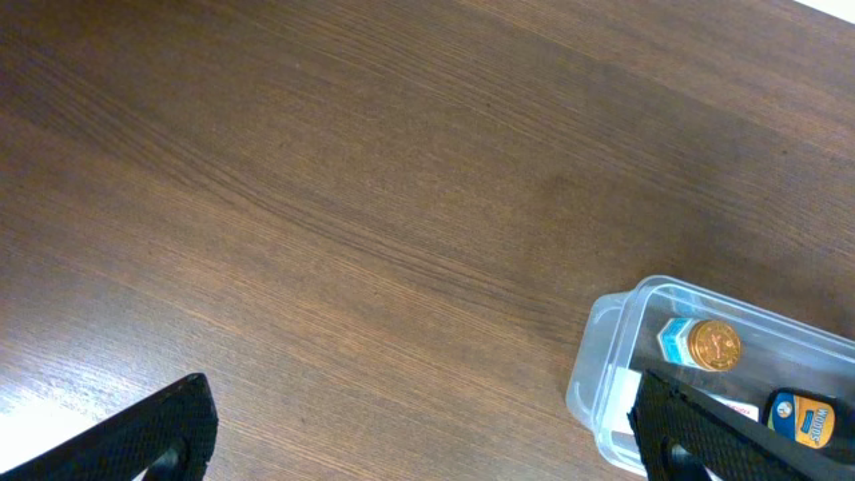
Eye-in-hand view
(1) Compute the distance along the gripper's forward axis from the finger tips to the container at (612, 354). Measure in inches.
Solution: About 6.5 in
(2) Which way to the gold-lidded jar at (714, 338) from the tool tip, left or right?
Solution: Right
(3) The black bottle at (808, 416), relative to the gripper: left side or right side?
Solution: Right
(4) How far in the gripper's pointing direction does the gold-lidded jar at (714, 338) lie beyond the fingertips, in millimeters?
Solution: About 201 mm
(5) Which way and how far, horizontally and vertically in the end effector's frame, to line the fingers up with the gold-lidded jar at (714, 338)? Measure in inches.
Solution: 8.9 in to the right; 5.8 in down
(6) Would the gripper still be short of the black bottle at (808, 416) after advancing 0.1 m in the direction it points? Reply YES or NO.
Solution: YES
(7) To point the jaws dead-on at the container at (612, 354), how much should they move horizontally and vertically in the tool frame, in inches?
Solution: 5.0 in to the right; 5.2 in down
